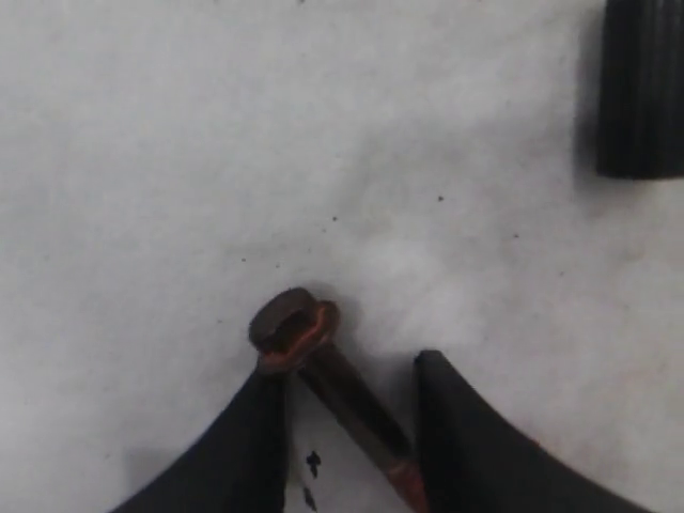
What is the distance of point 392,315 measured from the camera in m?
0.123

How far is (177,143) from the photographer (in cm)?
11.2

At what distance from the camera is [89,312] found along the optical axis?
0.119 meters

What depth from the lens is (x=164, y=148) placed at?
0.368ft

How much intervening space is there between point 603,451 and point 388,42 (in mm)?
114

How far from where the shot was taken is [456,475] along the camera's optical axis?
7.2 centimetres

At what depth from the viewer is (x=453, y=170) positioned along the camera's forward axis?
114 millimetres

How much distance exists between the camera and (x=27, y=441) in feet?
0.432

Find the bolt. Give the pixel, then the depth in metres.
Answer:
(297, 324), 0.104 metres

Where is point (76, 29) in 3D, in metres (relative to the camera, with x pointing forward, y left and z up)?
(0.105, 0.053, 0.040)

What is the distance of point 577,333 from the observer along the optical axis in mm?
126

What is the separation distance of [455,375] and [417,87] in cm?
5.9

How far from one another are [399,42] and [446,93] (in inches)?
0.56

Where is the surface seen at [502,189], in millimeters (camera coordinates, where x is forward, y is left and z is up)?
(115, -34, 10)

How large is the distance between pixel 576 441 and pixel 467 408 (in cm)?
6.4
